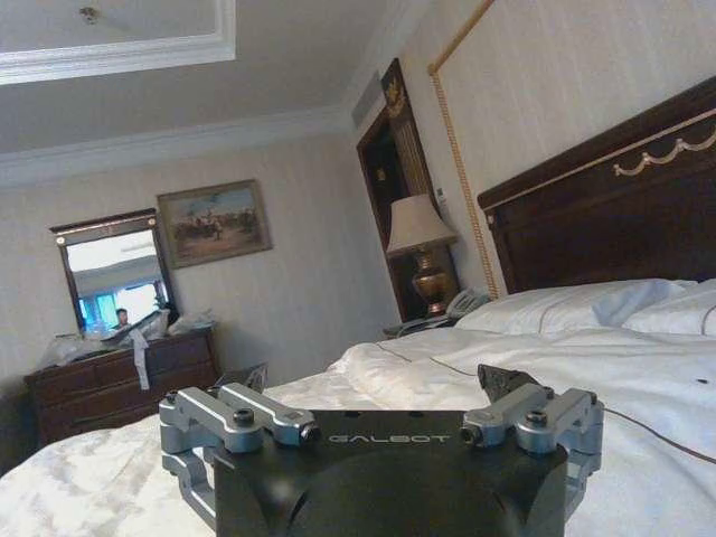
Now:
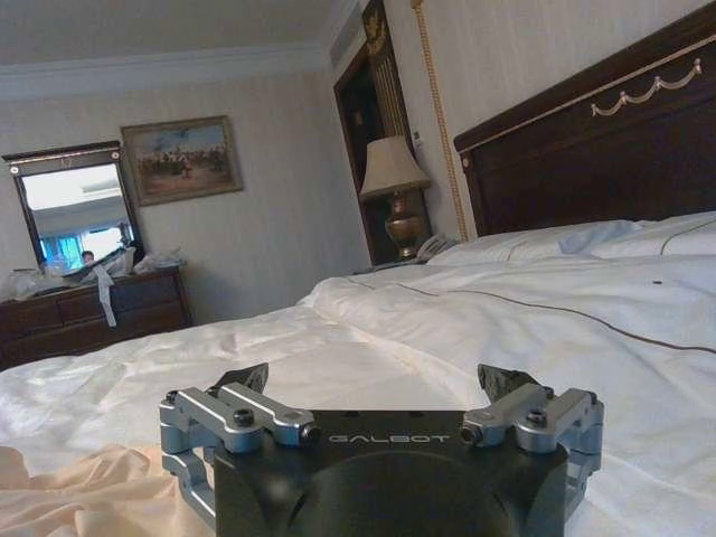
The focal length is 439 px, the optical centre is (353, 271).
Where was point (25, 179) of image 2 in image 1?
[69, 248]
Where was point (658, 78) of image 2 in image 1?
[680, 140]
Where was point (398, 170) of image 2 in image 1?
[423, 228]
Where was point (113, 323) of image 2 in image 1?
[147, 386]
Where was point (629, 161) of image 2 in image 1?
[658, 220]
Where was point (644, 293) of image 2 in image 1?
[690, 394]
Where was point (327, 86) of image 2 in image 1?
[350, 146]
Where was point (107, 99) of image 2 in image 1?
[145, 170]
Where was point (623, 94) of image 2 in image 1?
[646, 155]
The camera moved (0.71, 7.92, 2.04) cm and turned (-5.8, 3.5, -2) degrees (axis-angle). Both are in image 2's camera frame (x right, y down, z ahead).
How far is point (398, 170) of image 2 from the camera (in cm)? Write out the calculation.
In image 1: (423, 228)
Lens distortion: small
Without the rotation = (423, 228) rotated by (5.8, -3.5, 2) degrees = (399, 185)
Shift in y = 185 - 170 = 15 px
Pixels from centre = 185 - 271 = -86 px
Depth = (focal length · move down - pixels from centre · move ahead) / shift = (439 · 7.92 - (-86) · 2.04) / 15 = (3476.88 - (-175.44)) / 15 = 3652.32 / 15 = 243.5 cm
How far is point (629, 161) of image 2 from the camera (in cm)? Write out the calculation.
In image 1: (658, 220)
Lens distortion: small
Without the rotation = (658, 220) rotated by (5.8, -3.5, 2) degrees = (626, 187)
Shift in y = 187 - 161 = 26 px
Pixels from centre = 187 - 271 = -84 px
Depth = (focal length · move down - pixels from centre · move ahead) / shift = (439 · 7.92 - (-84) · 2.04) / 26 = (3476.88 - (-171.36)) / 26 = 3648.24 / 26 = 140.3 cm
